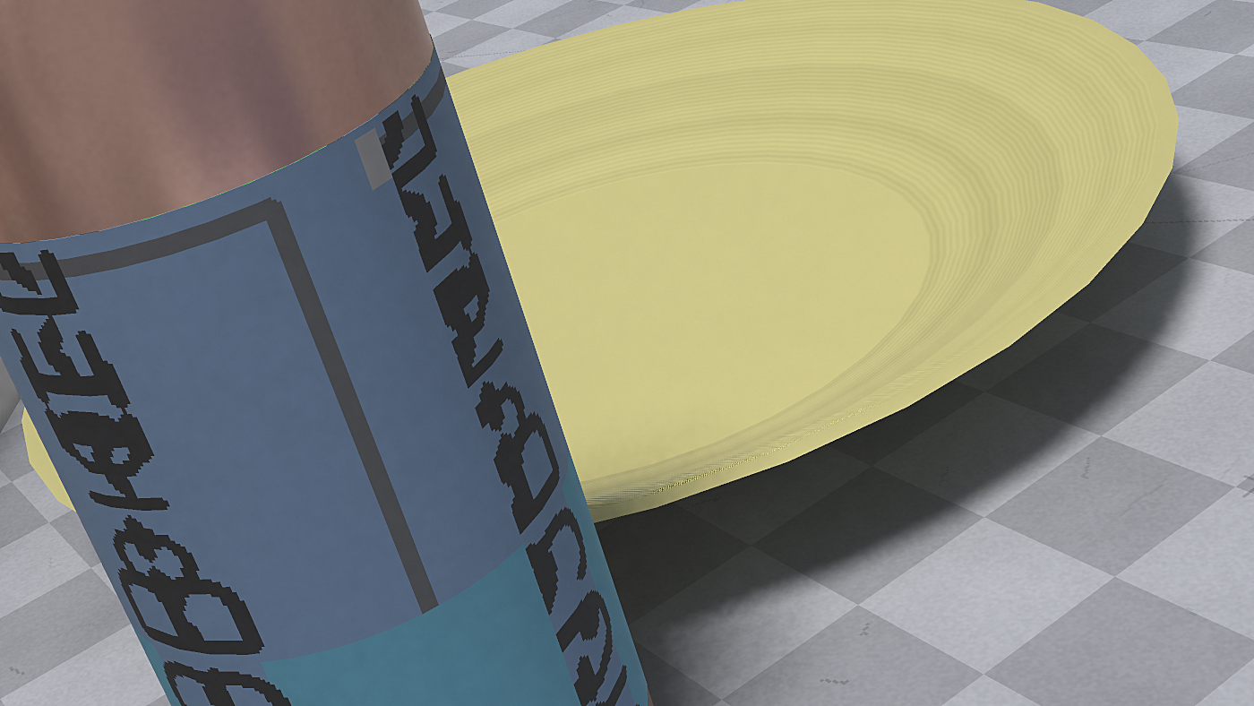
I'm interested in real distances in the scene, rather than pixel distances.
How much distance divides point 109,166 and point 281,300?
0.019 m

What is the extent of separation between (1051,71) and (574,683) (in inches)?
7.09

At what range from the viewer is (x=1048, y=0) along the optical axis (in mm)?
411

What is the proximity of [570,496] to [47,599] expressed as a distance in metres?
0.139

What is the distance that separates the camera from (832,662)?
22.8cm

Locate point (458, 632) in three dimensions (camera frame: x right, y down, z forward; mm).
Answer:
(-16, 27, 178)

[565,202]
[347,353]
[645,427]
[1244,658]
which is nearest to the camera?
[347,353]

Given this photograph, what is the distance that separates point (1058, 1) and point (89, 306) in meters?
0.299

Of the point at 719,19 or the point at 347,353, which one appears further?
the point at 719,19

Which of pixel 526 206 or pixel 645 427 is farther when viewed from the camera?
pixel 526 206

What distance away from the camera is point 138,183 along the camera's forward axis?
0.497ft

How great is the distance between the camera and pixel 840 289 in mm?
307

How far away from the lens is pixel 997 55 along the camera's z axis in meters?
0.341

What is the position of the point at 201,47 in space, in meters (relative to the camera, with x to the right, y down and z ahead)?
(-0.035, -0.025, 0.149)

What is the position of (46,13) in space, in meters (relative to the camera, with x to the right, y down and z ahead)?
(-0.046, -0.027, 0.146)

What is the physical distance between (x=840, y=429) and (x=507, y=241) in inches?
5.71

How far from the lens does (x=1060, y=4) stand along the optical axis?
1.337 ft

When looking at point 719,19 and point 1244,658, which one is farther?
point 719,19

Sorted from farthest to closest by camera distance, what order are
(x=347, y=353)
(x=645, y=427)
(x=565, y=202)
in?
(x=565, y=202) > (x=645, y=427) > (x=347, y=353)

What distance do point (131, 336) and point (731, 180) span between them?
214mm

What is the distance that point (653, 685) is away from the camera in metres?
0.234

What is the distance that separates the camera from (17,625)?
0.291 meters

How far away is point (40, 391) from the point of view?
168mm
